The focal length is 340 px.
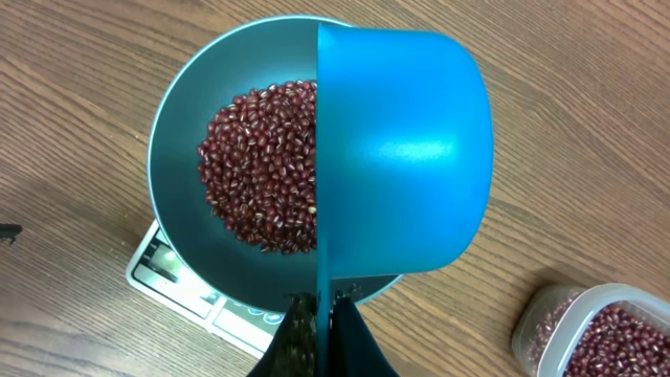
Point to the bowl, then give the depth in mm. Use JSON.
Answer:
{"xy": [172, 136], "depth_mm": 191}

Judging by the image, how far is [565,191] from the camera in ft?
1.02

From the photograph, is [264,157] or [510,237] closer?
[264,157]

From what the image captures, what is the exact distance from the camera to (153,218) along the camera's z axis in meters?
0.28

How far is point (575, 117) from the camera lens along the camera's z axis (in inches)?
12.27

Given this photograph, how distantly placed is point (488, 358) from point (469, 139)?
29.7 centimetres

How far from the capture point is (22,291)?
0.878 ft

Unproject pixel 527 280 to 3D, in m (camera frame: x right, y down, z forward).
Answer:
(0.179, 0.086, 0.310)

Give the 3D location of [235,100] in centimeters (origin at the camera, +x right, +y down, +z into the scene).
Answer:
(-6.4, -5.8, 22.5)

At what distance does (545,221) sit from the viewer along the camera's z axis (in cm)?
31.1

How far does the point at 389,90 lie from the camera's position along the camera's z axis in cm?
8.8

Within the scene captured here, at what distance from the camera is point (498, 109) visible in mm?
304

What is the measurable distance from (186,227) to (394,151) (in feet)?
0.50

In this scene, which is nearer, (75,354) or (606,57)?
(75,354)

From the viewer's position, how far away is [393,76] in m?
0.09

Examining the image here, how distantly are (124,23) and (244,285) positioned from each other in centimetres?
23.4

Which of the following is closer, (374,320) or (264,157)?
(264,157)

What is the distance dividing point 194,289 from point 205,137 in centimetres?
12.3

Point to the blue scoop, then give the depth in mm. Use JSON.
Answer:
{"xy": [403, 157], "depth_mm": 86}
